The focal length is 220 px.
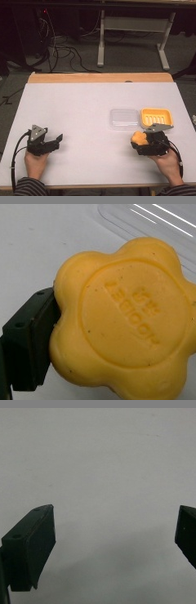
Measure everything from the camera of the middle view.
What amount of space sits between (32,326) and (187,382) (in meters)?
0.111

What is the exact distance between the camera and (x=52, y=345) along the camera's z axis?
0.075 m

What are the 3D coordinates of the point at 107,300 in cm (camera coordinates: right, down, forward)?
(0.3, -0.1, 6.9)

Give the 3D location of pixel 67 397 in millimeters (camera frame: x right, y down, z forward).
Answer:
(-19, 60, 140)

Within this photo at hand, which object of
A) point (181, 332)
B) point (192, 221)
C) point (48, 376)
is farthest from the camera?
point (192, 221)

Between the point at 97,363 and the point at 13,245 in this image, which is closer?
the point at 97,363

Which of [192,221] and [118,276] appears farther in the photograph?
[192,221]

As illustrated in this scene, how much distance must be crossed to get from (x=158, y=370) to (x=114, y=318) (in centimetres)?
2.0

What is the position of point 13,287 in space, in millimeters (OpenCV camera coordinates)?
(-66, -11, 175)

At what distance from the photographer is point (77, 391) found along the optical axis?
0.141 meters

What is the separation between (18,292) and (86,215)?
0.091 meters

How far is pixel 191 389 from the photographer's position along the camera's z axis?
0.135m

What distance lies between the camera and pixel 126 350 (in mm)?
66

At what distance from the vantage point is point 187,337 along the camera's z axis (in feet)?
0.221

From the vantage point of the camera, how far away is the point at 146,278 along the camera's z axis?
0.227ft

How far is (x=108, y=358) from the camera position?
0.067m

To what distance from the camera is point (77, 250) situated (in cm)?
18.3

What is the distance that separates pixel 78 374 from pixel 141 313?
0.087 ft

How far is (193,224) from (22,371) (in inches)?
7.06

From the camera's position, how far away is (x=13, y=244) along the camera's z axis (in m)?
0.192

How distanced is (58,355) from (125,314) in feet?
0.081

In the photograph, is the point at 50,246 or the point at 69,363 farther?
the point at 50,246

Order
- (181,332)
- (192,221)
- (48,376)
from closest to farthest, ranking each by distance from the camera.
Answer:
(181,332) → (48,376) → (192,221)
